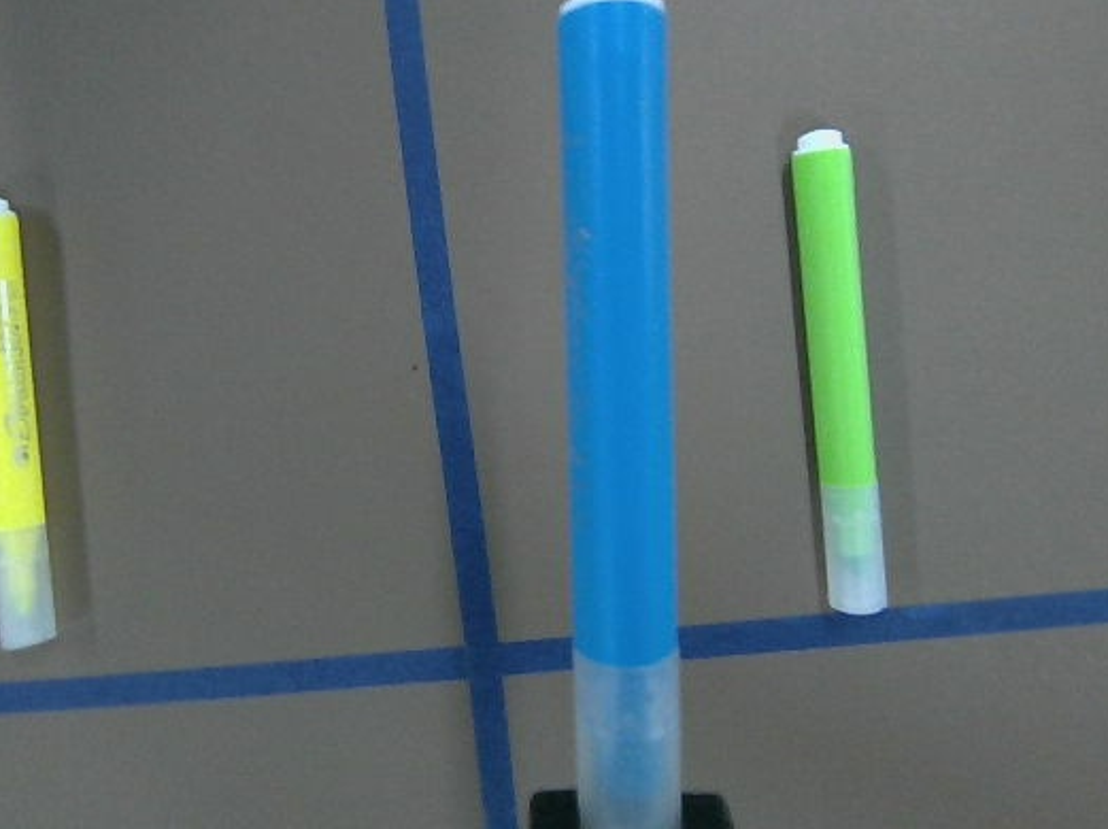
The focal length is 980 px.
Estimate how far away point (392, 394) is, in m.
0.286
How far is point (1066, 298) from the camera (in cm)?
26.9
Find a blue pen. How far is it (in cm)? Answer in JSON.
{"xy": [611, 26], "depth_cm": 12.2}
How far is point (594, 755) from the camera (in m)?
0.132
